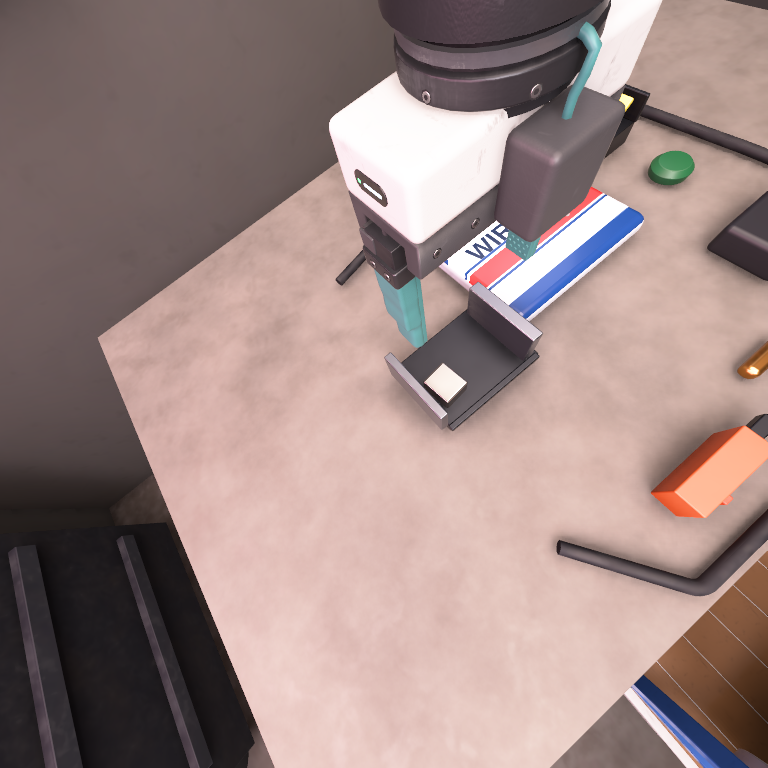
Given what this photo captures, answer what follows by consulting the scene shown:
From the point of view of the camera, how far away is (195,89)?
1.954 feet

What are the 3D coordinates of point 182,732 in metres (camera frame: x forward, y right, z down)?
(0.768, -0.487, 0.843)

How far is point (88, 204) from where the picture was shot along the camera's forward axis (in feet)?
2.023

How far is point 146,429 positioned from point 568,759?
50.19 inches

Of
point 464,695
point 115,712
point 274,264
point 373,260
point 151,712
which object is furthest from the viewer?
point 151,712

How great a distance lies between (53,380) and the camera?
80.9 cm

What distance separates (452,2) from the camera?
0.075m

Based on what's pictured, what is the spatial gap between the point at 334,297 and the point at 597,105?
19.30 inches

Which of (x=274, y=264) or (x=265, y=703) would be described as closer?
(x=265, y=703)

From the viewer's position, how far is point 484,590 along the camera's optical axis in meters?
0.372

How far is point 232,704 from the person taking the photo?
3.036 ft

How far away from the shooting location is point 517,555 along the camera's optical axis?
37.8cm

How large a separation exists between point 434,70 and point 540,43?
2.8 centimetres

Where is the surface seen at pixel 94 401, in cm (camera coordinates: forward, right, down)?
(92.1, -83.9, 5.1)

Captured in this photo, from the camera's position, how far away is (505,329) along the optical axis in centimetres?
41.6

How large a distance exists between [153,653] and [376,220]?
1.217 meters

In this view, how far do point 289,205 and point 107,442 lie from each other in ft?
3.273

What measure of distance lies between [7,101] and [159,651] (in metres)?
1.190

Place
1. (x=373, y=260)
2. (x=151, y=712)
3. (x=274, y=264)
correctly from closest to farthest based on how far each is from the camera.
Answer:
(x=373, y=260) < (x=274, y=264) < (x=151, y=712)

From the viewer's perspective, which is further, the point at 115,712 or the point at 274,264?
the point at 115,712

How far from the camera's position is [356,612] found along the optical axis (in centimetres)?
38.9

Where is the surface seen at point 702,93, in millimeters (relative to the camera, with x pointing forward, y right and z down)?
(567, 568, -518)

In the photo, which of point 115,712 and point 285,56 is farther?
point 115,712
